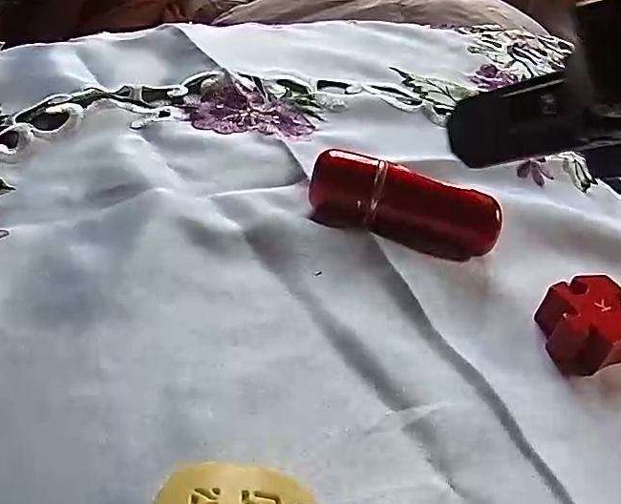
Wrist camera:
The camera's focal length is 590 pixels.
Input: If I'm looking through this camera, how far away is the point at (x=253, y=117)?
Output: 27.6 cm
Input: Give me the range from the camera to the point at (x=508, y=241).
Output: 23.5 cm
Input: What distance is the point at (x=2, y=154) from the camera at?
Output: 21.9 cm
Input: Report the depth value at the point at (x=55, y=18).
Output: 51.0 cm
